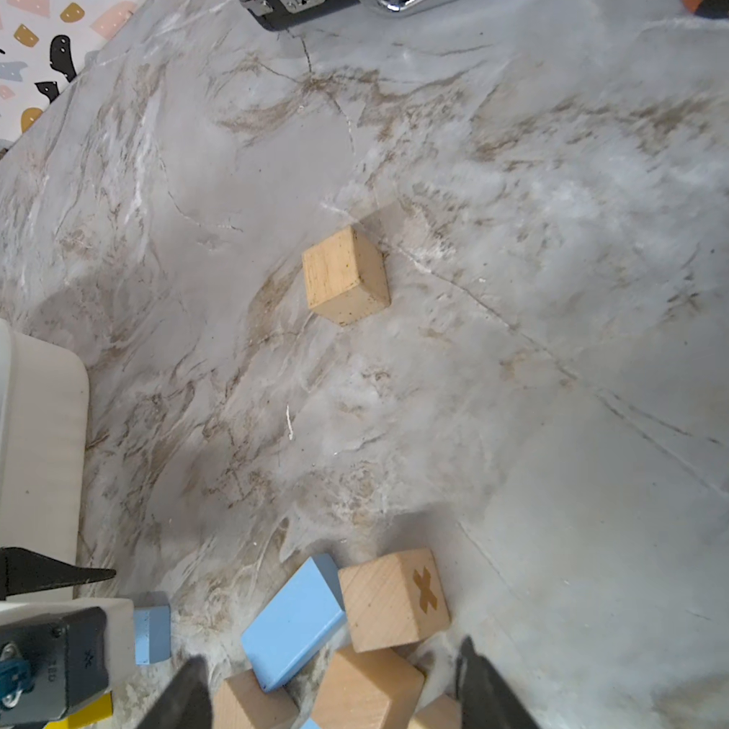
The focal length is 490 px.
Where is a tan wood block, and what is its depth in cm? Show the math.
Location: (392, 588)
Opposite edges: (347, 610), (441, 589)
Size in the image = √((441 - 347)² + (610 - 589)²) = 96 px
True size ≈ 3.9 cm
Depth = focal length · true size / size in the image = 490 · 3.9 / 96 = 19.9 cm
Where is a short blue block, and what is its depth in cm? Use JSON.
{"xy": [300, 618], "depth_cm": 22.5}
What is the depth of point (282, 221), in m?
0.293
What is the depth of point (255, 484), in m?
0.274
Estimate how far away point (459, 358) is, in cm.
21.4
